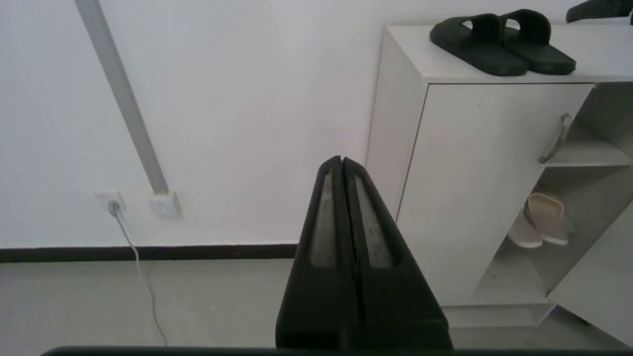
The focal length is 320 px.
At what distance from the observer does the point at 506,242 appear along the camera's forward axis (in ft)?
3.345

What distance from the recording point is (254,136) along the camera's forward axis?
843 millimetres

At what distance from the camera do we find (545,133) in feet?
1.735

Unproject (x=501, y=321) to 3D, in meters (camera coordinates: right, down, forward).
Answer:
(0.591, 0.438, 1.016)

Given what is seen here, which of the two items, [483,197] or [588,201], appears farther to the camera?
[588,201]

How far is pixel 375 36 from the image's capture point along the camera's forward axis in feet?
2.287

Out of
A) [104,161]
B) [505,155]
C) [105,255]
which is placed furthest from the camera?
[105,255]

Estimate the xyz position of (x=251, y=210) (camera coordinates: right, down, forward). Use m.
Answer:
(-0.197, 0.084, 1.012)

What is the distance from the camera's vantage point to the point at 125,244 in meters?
1.090

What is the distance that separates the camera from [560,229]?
0.801 metres

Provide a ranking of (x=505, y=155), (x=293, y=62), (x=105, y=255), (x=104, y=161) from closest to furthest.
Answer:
(x=505, y=155) → (x=293, y=62) → (x=104, y=161) → (x=105, y=255)

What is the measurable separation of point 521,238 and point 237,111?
2.483 feet

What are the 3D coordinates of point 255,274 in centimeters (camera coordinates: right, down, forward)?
(-20.3, 31.4, 111.4)

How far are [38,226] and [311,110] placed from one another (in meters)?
0.960

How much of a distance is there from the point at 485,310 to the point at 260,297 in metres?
0.718

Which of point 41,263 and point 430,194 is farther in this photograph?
point 41,263

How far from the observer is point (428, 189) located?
0.585m

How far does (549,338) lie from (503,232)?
0.581 meters

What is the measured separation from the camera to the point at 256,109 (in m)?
0.794

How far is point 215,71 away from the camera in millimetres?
732

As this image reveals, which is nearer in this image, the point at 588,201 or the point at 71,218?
the point at 588,201

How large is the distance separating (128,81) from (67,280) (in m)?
0.779

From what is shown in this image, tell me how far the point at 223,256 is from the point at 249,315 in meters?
0.230
